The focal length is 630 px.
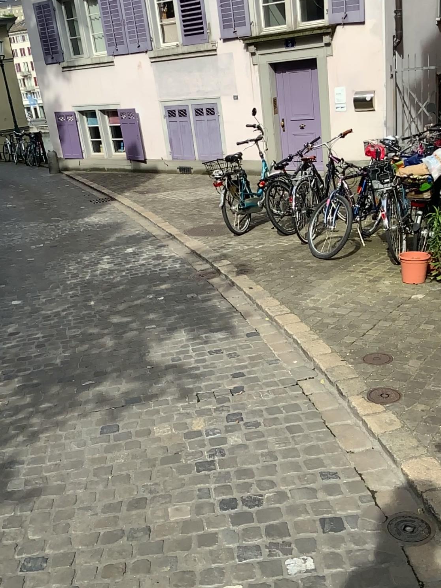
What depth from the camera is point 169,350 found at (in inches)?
174

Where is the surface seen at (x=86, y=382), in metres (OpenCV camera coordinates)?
(-0.84, 0.56, 4.01)

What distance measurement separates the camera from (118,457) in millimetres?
3095

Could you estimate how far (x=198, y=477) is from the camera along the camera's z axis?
2.86 m

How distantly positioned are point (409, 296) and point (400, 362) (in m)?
1.19

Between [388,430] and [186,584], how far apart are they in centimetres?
129

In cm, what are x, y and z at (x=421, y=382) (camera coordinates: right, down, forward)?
(110, 49, 344)

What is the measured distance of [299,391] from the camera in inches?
142

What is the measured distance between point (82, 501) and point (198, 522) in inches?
21.8

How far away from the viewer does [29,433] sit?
3423 mm

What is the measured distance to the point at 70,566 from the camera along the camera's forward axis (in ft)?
7.77

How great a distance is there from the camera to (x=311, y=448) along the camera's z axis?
3.02 metres

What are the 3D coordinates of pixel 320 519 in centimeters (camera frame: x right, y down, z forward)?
(39, 89, 249)

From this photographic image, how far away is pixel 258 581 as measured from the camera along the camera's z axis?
2.19 metres

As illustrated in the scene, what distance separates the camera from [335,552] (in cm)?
230
